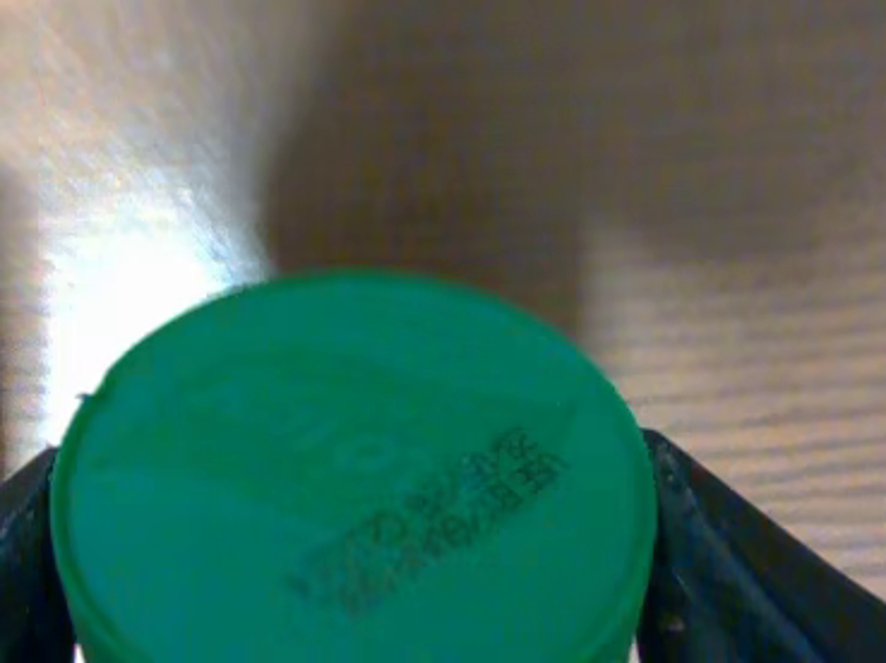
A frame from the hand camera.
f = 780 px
**What left-right and up-down translation of the end effector aligns it with the green lid, leaving depth alone? In inches, please.**
Right by 0.1 inches; up by 0.6 inches

